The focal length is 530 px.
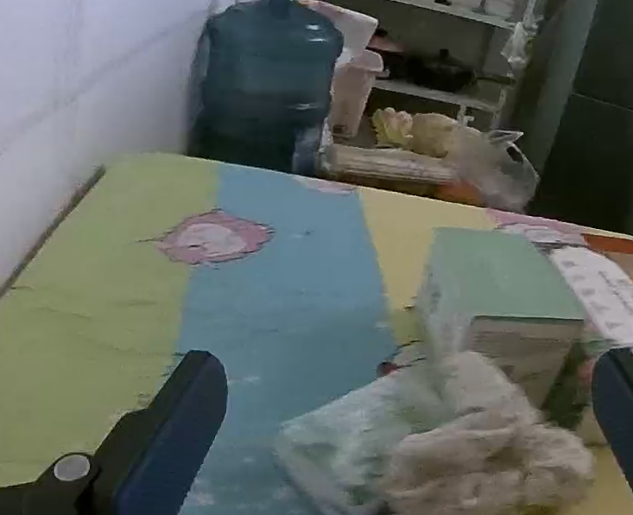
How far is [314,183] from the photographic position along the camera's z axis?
0.499 meters

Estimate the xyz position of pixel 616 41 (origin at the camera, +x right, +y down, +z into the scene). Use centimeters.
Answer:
(111.4, -81.4, 165.1)

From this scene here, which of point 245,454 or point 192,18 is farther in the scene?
point 192,18

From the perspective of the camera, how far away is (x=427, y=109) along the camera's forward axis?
6.859 ft

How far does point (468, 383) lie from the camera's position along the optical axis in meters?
0.211

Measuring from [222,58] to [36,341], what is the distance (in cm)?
78.1

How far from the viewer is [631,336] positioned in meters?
0.251

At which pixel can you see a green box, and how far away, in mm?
(496, 290), 262 mm

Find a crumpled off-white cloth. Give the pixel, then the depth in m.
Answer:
(488, 459), 0.198 m

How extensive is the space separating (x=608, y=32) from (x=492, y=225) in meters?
1.670

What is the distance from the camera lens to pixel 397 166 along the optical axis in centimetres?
106.0

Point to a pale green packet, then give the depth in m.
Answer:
[337,450], 0.206 m

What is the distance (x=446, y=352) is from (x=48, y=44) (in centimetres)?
33.2

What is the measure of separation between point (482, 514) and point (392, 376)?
86 millimetres

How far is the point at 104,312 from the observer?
11.83 inches

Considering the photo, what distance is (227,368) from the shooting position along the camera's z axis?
280 millimetres

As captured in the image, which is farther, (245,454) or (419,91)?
(419,91)

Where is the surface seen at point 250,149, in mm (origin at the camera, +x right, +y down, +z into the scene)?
(-132, -205, 1012)

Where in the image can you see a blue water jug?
(268, 83)

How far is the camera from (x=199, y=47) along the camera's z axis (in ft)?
2.909

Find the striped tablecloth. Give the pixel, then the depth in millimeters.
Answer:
[263, 299], 337 millimeters

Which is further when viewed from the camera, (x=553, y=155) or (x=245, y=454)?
(x=553, y=155)
